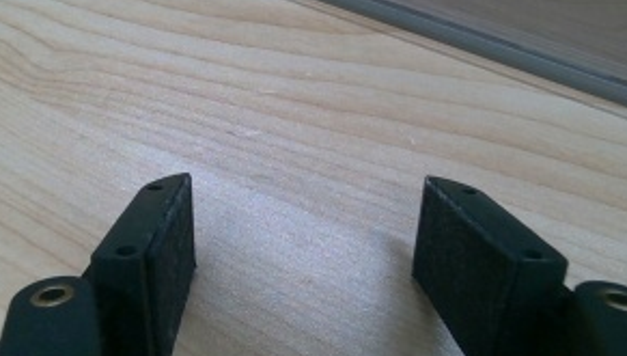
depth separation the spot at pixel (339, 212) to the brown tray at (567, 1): 0.048 m
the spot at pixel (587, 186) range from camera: 0.126 m
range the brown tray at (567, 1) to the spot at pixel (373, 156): 0.093 m
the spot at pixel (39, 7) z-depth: 0.145 m
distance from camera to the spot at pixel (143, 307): 0.064 m
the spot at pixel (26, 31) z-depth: 0.139 m
